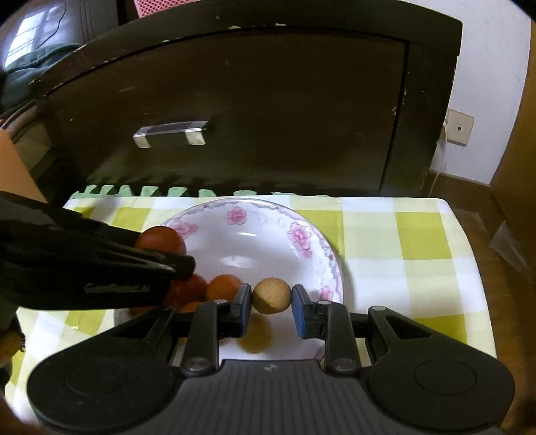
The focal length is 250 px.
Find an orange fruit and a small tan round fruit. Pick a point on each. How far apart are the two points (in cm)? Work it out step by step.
Orange fruit: pixel (223, 286), depth ≈ 17.6 cm
Small tan round fruit: pixel (271, 296), depth ≈ 13.6 cm
Gap across the image ≈ 3.5 cm
Depth gap = 17.6 - 13.6 = 4.0 cm
Straight-line distance = √(gap across the image² + depth gap²) = √(3.5² + 4.0²) = 5.3 cm
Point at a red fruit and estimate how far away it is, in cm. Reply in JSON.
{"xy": [162, 239], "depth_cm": 16.3}
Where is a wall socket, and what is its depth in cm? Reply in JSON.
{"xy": [461, 127], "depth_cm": 47.8}
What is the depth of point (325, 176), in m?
0.255
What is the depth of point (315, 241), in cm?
19.9
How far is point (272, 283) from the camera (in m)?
0.139
